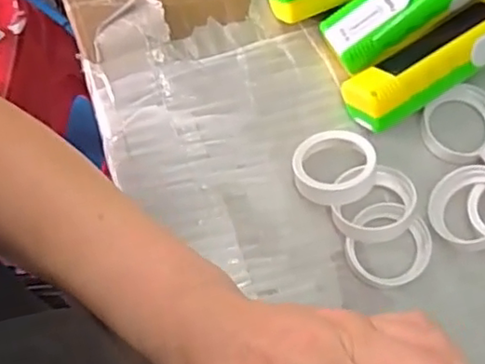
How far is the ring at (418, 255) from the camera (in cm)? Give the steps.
Endpoints: (343, 245), (432, 245)
Actual size ≈ 5.6 cm
Size in pixels = 432 - 343 = 89 px
Focal length ≈ 610 px
Depth = focal length * actual size / size in pixels = 610 * 5.6 / 89 = 38.4 cm
